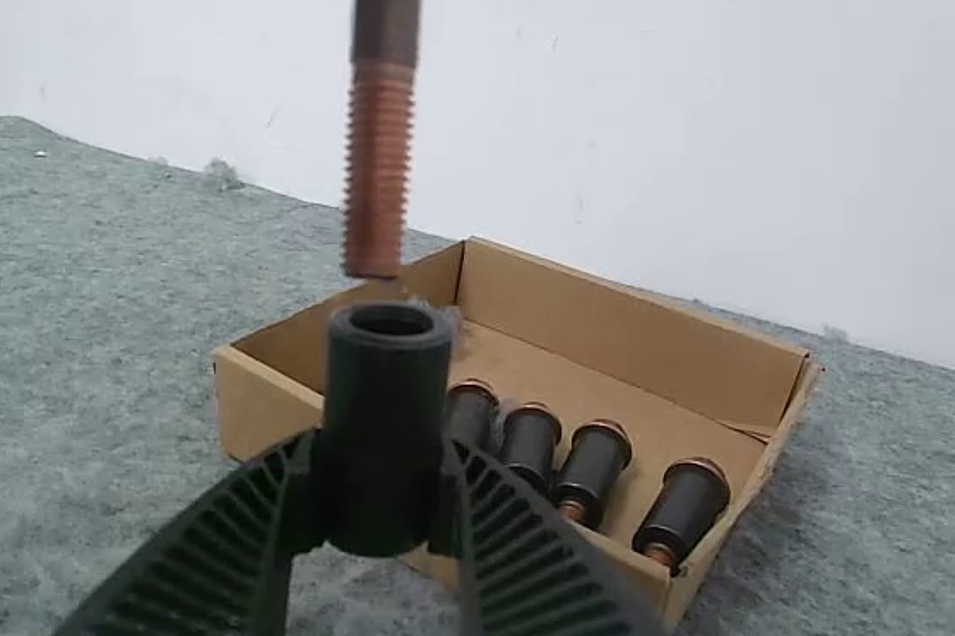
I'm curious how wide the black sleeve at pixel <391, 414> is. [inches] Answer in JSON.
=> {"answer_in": 0.7}
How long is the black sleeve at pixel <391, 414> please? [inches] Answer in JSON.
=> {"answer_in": 1.6}
